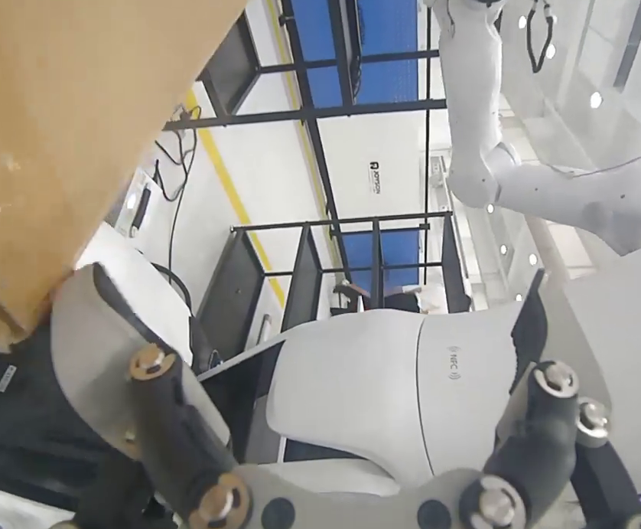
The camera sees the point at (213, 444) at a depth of 8 centimetres.
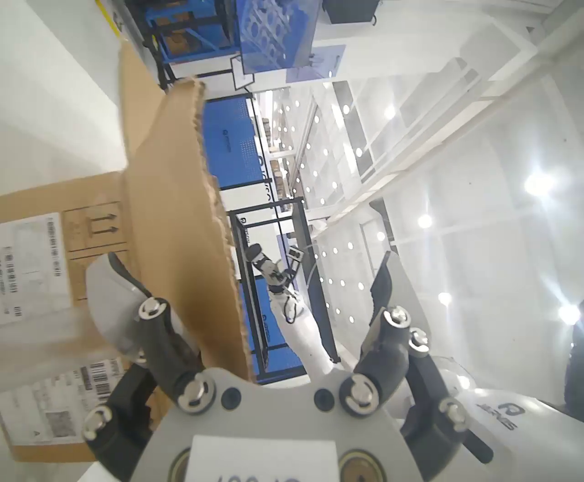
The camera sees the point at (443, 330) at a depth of 443 centimetres.
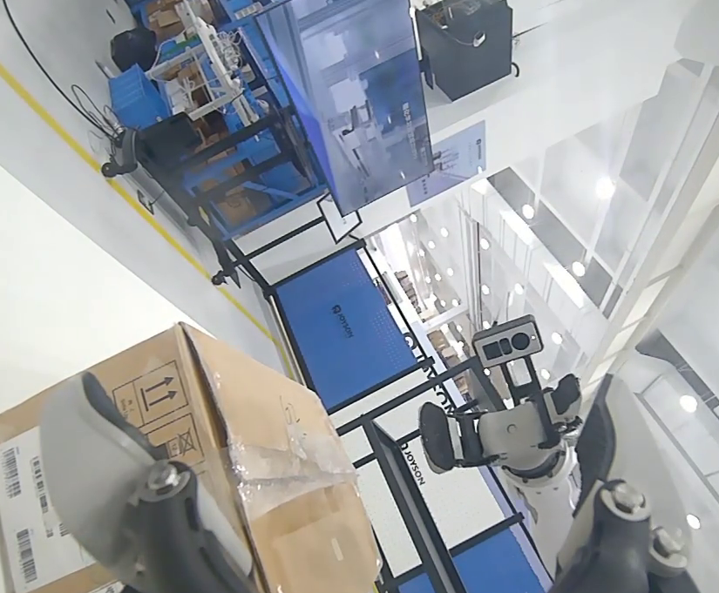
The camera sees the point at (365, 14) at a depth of 233 centimetres.
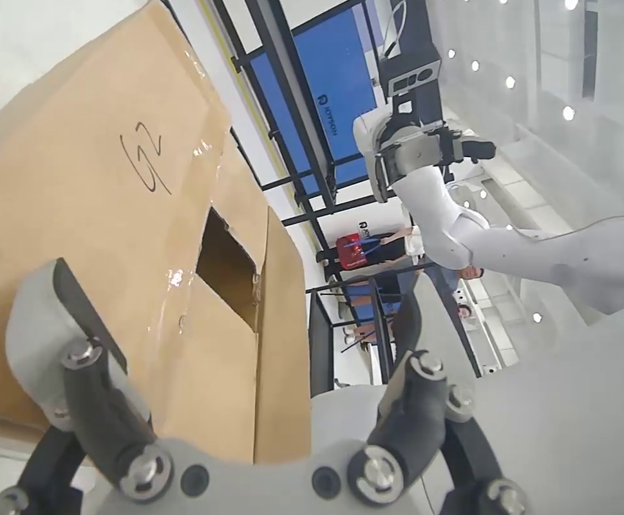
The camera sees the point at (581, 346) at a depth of 39 centimetres.
